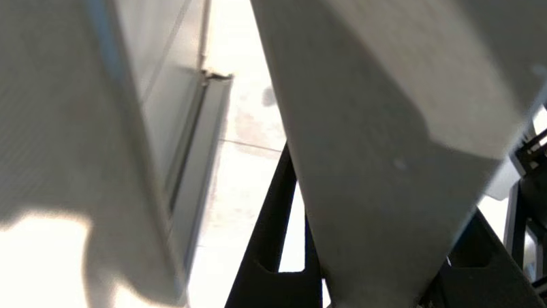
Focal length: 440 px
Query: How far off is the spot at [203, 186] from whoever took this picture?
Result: About 0.893 m
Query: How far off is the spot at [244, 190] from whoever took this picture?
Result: About 1.468 m
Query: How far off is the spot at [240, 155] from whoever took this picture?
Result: About 1.354 m
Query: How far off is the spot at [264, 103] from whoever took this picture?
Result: About 1.185 m
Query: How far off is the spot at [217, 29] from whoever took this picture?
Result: About 1.045 m
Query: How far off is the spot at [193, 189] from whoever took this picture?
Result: About 0.883 m
